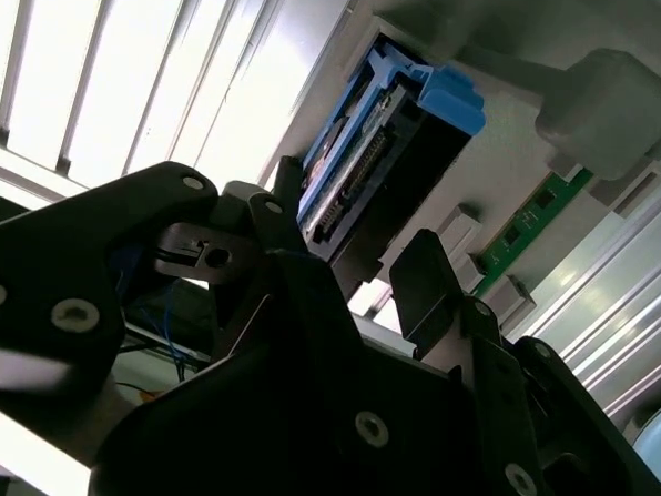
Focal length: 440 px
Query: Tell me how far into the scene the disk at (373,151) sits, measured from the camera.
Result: 0.120 metres
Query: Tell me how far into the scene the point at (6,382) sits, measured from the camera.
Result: 0.058 metres
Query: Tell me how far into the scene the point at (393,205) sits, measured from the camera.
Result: 0.126 metres
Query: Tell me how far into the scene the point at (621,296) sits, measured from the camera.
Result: 0.329 metres
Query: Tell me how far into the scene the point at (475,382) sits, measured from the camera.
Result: 0.087 metres
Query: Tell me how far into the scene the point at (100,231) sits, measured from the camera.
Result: 0.079 metres
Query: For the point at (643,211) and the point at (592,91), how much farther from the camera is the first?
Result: 0.174 metres
